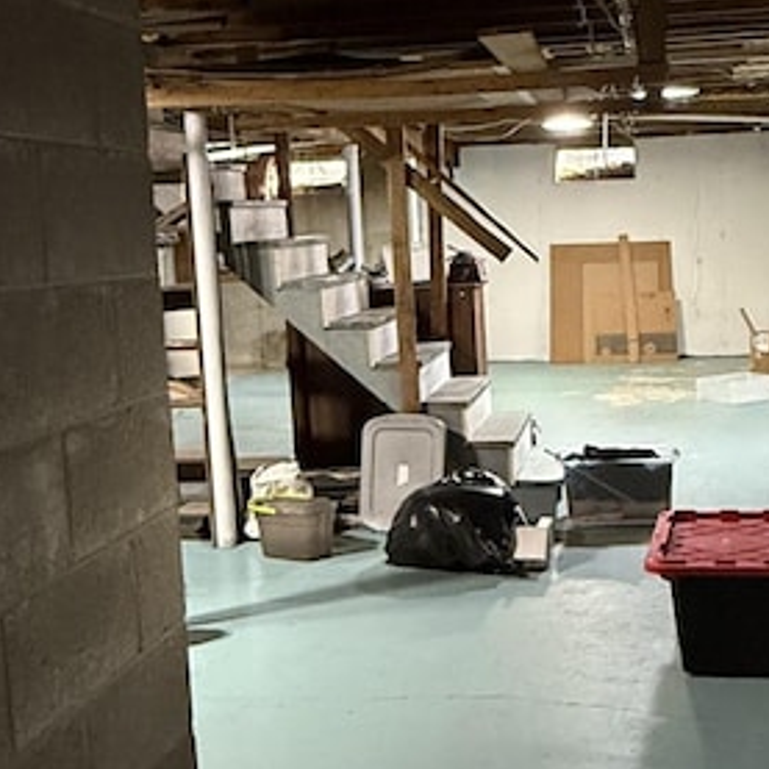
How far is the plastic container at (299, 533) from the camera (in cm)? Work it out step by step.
Edge pixels: (254, 524), (337, 524)
Actual size ≈ 34.9 cm
Size in pixels = 337 − 254 = 83 px
Focal length ≈ 1220 px
Depth = focal length × actual size / size in pixels = 1220 × 34.9 / 83 = 513.0 cm
